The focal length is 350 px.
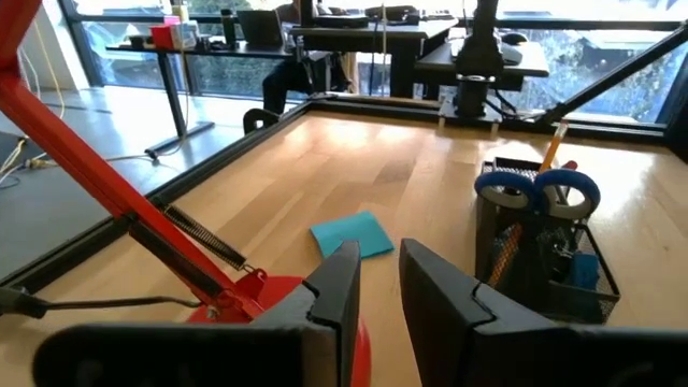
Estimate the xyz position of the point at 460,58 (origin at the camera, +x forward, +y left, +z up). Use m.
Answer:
(0.659, -0.216, 0.263)

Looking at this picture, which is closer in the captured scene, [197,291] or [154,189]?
[197,291]

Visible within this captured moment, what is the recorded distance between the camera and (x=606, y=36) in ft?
8.17

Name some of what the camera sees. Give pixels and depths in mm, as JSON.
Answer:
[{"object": "blue-handled scissors", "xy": [538, 192], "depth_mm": 251}]

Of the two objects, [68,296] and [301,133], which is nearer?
[68,296]

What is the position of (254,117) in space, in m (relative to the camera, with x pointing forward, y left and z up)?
(0.713, 0.191, 0.162)

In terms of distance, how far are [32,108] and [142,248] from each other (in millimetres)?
216

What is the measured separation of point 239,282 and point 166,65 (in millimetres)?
3080

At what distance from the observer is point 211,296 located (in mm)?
205

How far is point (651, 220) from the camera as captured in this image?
425mm

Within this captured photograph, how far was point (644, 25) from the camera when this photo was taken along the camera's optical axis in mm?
2335

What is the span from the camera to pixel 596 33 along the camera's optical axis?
8.226ft

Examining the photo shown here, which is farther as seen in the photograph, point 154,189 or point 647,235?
point 154,189

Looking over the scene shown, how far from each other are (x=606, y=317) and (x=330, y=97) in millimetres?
728

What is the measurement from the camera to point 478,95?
708mm

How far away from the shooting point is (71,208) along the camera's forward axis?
2170 mm

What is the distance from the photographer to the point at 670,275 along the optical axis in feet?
1.13

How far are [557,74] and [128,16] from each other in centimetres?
413.2
